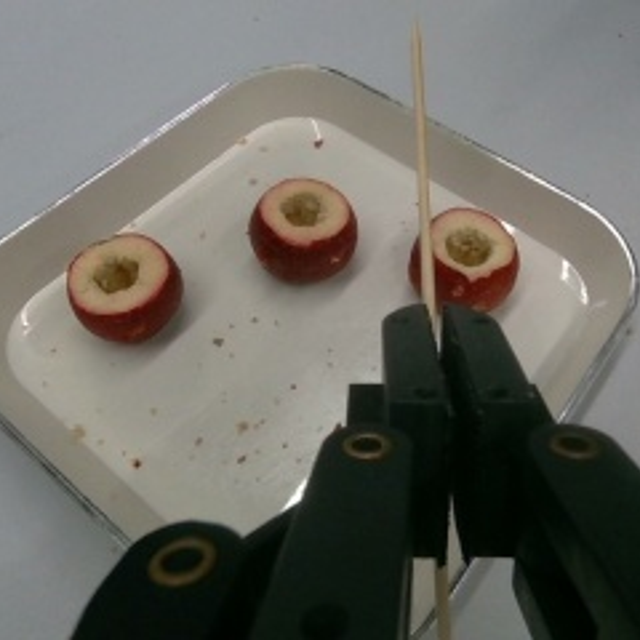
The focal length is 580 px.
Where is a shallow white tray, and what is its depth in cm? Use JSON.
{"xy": [174, 425], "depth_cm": 15.1}
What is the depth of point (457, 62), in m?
0.241
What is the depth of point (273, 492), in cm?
14.3
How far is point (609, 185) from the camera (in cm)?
20.7
